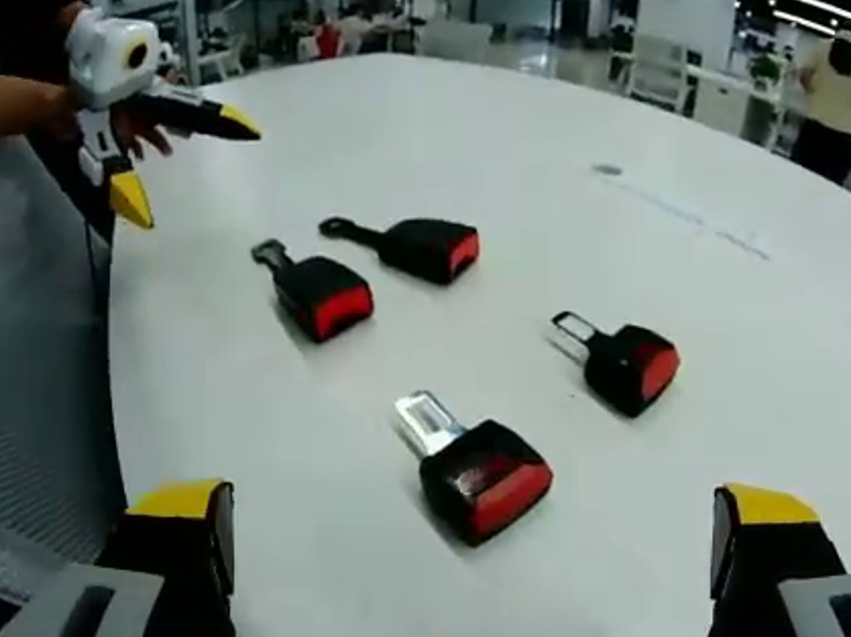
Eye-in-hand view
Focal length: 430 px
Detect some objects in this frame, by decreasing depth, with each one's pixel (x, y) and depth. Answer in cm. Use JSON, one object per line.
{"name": "white chair", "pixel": [227, 64], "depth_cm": 402.6}
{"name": "white chair", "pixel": [658, 74], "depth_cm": 289.2}
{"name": "black red seatbelt buckle", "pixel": [434, 251], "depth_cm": 32.9}
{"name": "black red seatbelt buckle", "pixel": [324, 298], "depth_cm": 27.3}
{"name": "black red seatbelt buckle", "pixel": [630, 367], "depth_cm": 23.2}
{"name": "black red seatbelt buckle", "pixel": [481, 479], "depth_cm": 17.7}

